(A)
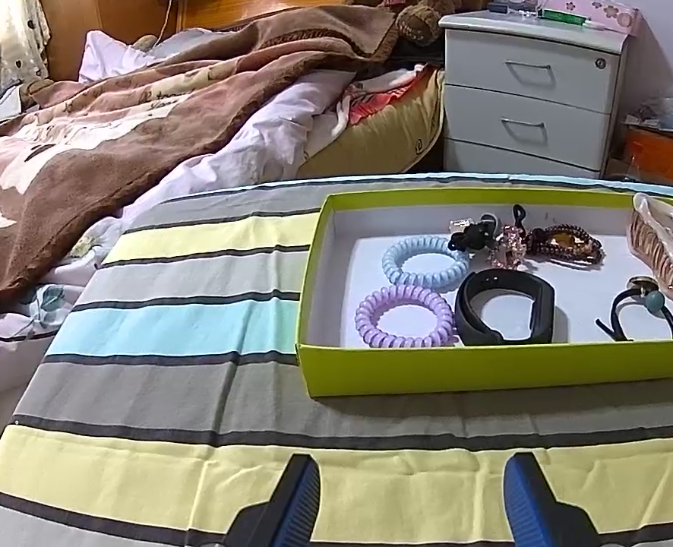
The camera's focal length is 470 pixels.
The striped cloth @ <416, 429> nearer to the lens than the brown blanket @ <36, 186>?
yes
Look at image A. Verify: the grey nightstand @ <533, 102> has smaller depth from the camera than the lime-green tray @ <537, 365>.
no
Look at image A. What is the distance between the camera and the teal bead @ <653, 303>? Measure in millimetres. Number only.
233
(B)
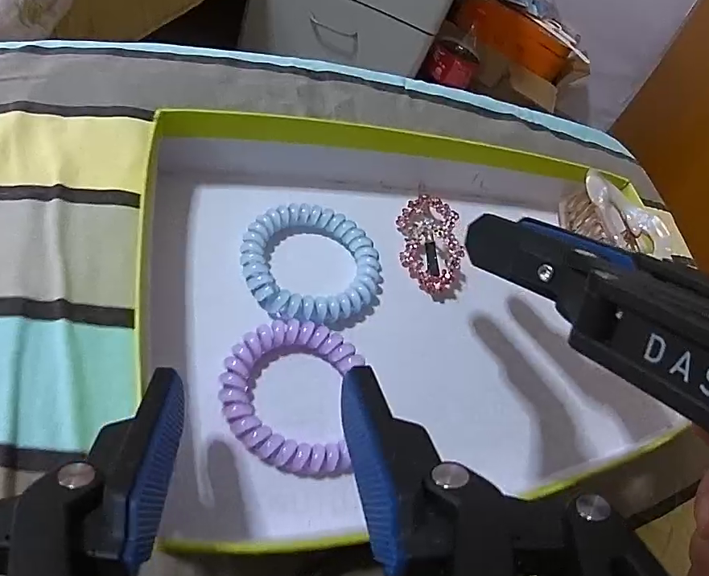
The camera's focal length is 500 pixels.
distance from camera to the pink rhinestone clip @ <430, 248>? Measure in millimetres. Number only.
217
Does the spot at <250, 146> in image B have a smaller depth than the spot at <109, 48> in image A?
yes
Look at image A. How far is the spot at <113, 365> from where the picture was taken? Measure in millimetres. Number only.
258
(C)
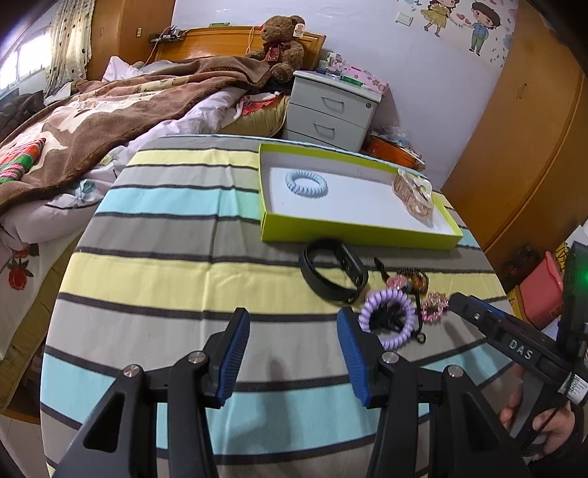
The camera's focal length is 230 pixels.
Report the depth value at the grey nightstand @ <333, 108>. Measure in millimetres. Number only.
904
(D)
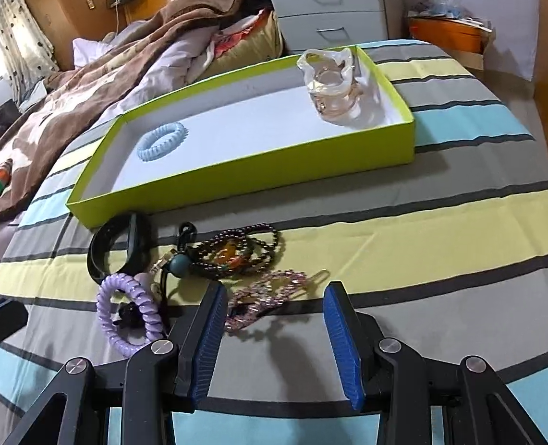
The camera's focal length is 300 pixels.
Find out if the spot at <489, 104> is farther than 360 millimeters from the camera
no
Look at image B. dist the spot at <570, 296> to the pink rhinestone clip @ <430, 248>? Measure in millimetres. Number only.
90
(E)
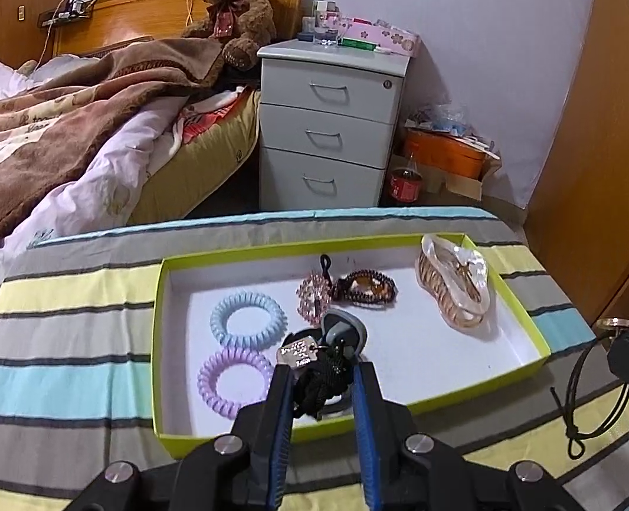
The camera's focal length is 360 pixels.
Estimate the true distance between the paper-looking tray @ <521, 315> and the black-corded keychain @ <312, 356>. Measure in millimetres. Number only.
225
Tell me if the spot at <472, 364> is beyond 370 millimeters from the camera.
no
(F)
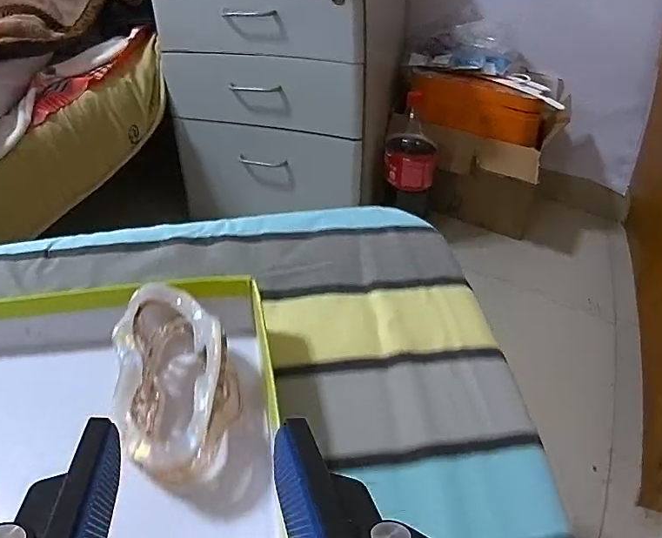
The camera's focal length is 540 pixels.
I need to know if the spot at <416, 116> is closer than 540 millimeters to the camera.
no
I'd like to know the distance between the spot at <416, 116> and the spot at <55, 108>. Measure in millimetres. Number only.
692
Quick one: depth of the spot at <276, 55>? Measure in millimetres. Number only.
860
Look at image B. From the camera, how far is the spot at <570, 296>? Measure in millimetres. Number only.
135
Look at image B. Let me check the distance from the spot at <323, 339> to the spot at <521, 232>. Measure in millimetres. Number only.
75
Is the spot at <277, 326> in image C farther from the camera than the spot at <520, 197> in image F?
no
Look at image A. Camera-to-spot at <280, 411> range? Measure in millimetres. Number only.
217
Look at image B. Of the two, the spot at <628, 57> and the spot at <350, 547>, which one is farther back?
spot at <628, 57>
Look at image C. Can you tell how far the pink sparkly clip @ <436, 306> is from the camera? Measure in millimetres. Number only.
199
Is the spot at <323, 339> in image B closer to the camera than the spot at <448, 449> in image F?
yes
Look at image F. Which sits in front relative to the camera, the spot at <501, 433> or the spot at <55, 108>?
spot at <501, 433>
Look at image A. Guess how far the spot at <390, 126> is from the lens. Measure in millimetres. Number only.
959
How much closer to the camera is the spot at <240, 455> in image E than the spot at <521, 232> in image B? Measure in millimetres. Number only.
81
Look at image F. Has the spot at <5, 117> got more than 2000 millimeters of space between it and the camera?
no
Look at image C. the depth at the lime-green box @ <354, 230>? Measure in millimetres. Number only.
218
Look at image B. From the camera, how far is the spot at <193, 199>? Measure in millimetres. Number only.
187
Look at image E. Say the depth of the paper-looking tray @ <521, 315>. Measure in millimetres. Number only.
261
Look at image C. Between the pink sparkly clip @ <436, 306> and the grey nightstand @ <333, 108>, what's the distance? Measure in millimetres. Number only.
961
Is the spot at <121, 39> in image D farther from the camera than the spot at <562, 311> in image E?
yes
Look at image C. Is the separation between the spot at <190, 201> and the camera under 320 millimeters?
yes
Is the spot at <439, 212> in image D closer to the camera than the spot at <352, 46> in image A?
yes
